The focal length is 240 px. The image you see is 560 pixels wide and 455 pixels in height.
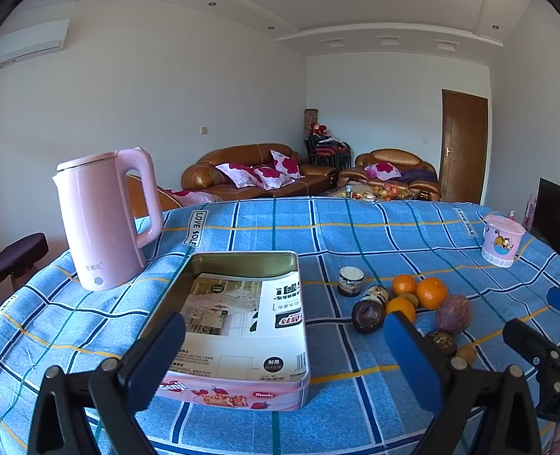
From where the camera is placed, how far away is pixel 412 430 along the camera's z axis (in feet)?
0.380

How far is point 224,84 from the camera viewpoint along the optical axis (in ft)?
8.770

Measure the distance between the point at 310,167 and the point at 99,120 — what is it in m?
2.924

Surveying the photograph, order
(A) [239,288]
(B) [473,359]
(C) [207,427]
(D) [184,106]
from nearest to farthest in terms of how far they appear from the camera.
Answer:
(C) [207,427], (B) [473,359], (A) [239,288], (D) [184,106]

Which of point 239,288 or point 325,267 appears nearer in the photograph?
point 239,288

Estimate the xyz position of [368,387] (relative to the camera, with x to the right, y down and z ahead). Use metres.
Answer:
(0.079, 0.141, 0.167)

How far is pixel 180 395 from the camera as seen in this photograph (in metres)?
0.151

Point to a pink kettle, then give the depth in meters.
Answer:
(102, 219), 0.299 meters

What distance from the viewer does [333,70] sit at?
3.816m

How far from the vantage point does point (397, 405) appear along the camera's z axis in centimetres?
14.2

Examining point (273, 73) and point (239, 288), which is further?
point (273, 73)

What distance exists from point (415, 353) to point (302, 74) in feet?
16.540

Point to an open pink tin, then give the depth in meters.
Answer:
[247,321], 0.259 meters

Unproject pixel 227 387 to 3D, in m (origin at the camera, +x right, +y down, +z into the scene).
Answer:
(-0.039, 0.116, 0.143)

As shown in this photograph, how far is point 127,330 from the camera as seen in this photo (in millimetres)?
226

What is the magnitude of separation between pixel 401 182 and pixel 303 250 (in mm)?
3167

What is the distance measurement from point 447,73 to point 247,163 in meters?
3.840

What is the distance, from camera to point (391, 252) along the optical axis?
402mm

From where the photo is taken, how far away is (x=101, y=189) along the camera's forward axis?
0.290 m
